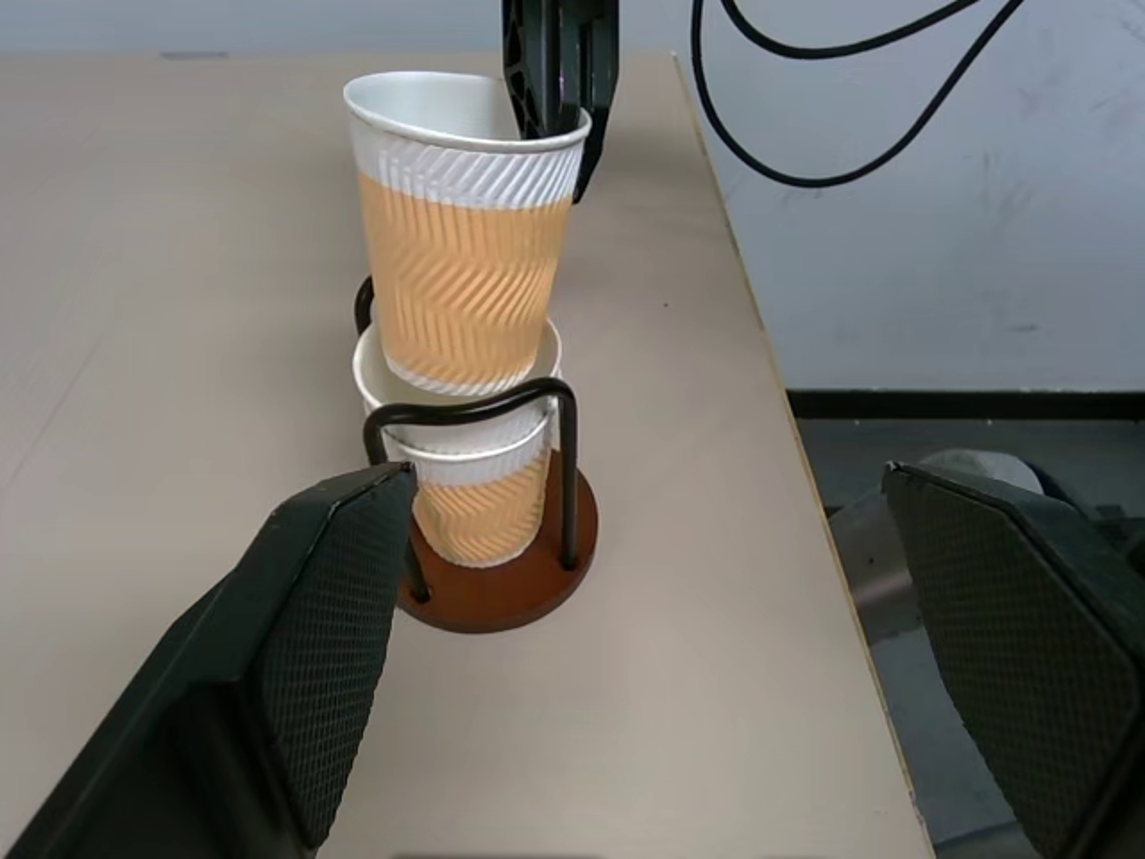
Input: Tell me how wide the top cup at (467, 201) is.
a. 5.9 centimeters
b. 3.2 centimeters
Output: a. 5.9 centimeters
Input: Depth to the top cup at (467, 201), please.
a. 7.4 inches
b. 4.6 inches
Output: a. 7.4 inches
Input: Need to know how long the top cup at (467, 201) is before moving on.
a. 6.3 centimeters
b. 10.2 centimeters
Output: b. 10.2 centimeters
